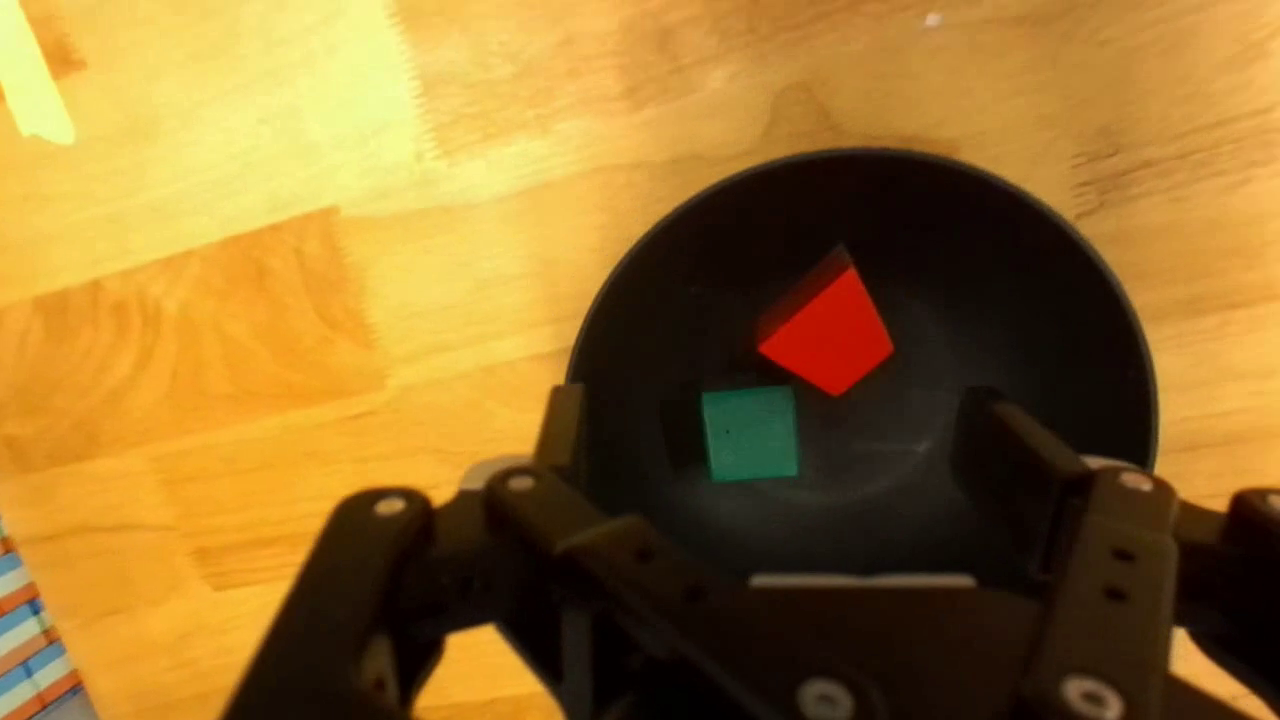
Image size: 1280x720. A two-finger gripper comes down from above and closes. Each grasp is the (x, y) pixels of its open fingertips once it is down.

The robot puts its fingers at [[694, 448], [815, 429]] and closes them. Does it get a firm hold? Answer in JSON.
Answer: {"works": true}

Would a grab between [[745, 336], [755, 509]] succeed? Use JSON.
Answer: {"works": false, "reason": "blocked"}

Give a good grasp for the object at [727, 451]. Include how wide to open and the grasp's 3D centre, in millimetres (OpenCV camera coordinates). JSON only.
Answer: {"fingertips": [[680, 433], [825, 418]], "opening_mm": 56, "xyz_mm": [42, 24, 283]}

